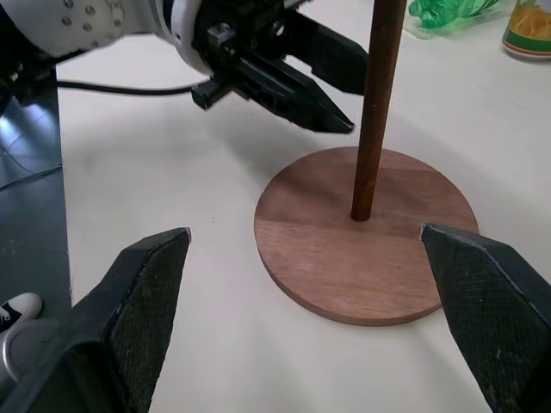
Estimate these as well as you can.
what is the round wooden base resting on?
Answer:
it's resting on a white table.
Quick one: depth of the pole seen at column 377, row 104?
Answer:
152 mm
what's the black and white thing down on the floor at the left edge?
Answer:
a shoe
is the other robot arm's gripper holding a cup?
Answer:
no, that gripper isn't holding a cup.
